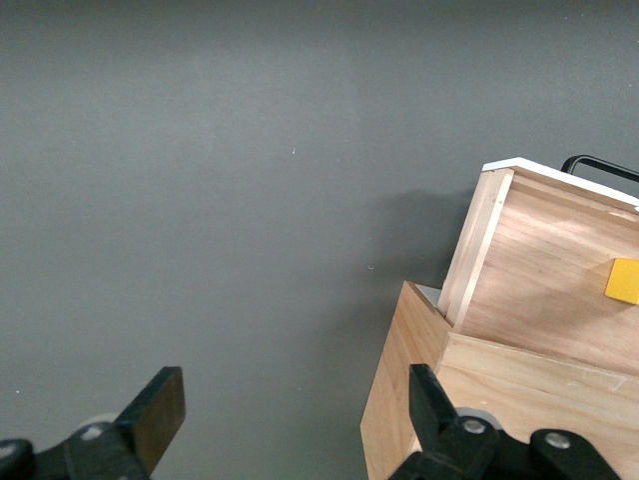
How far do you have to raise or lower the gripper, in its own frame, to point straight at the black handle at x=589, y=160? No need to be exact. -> 5 in up
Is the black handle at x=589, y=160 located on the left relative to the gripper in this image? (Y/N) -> N
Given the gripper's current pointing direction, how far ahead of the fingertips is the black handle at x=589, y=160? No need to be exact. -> 10 in
